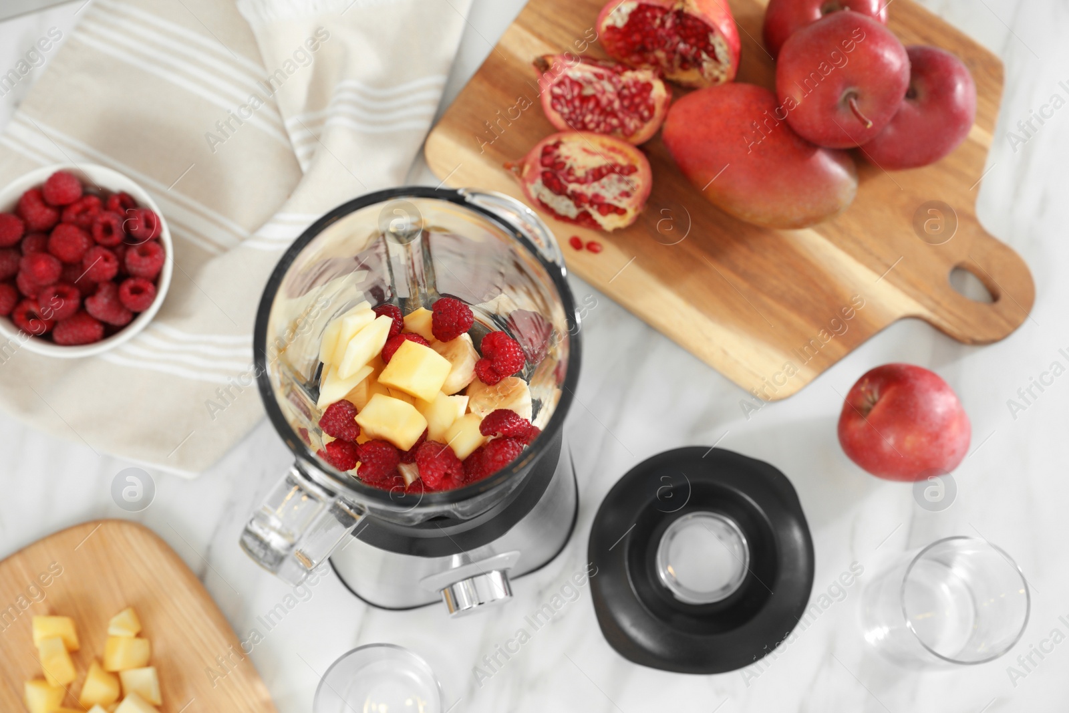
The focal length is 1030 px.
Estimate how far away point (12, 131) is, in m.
0.68
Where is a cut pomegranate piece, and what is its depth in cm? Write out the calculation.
Position in the image: (587, 180)
Edge pixels: (507, 165), (649, 192)
Size in the image = √((649 − 507)² + (192 − 165)²) = 145 px
Real size ≈ 9.2 cm
Depth = focal length × real size / size in the image = 1030 × 9.2 / 145 = 65.4 cm
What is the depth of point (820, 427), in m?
0.68
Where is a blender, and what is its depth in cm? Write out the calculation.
Position in the image: (411, 280)
Edge pixels: (404, 607), (433, 190)
Size in the image = √((433 − 404)² + (607 − 190)²) = 418 px
Real size ≈ 21.0 cm
Depth = focal length × real size / size in the image = 1030 × 21.0 / 418 = 51.7 cm
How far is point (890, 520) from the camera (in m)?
0.68
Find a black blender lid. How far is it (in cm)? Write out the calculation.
Position in the image: (699, 560)
Edge pixels: (625, 657), (774, 468)
Size in the image = √((774 − 625)² + (657 − 468)²) = 241 px
Real size ≈ 14.6 cm
Depth = focal length × real size / size in the image = 1030 × 14.6 / 241 = 62.4 cm
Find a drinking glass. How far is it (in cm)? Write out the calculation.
Position in the image: (949, 605)
Edge pixels: (865, 620), (1027, 588)
Size in the image = √((1027 − 865)² + (620 − 588)²) = 165 px
Real size ≈ 10.6 cm
Depth = focal length × real size / size in the image = 1030 × 10.6 / 165 = 66.2 cm
